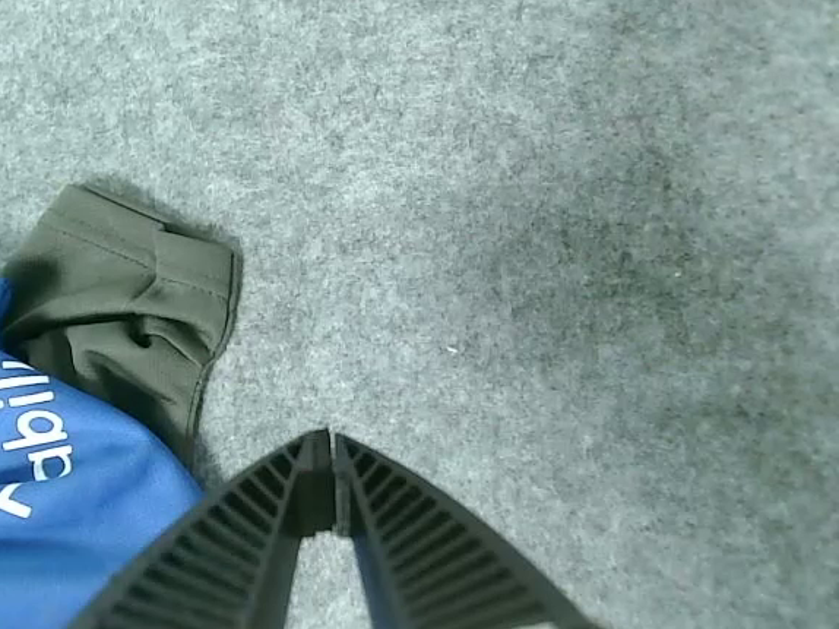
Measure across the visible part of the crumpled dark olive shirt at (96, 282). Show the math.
Real span ≈ 8.3 cm
Endpoints: (28, 238), (216, 360)
Apparent span = √((216 − 28)² + (360 − 238)²) = 224 px
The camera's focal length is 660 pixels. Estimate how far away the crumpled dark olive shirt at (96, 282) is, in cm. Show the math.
Depth = focal length × real span ÷ apparent span = 660 × 8.3 ÷ 224 = 24.5 cm
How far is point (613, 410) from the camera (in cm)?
21.0
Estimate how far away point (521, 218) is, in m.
0.218
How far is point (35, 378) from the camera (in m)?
0.209
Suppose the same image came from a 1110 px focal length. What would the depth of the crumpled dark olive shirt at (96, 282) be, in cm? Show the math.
Depth = focal length × real span ÷ apparent span = 1110 × 8.3 ÷ 224 = 41.1 cm
